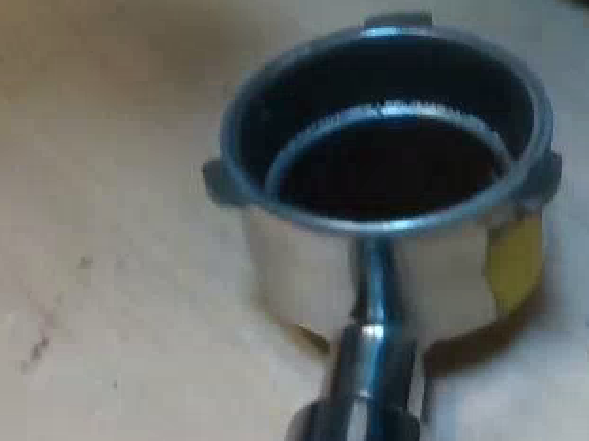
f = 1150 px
1. At what distance from the camera does the holder near (385, 178) appear?
22.5 centimeters
2. What is the distance between the holder near (385, 178) and the point at (436, 55), measured point to point?
2.6 centimeters
3. How far from the camera would you say the point at (303, 99) is?
22.8 centimeters
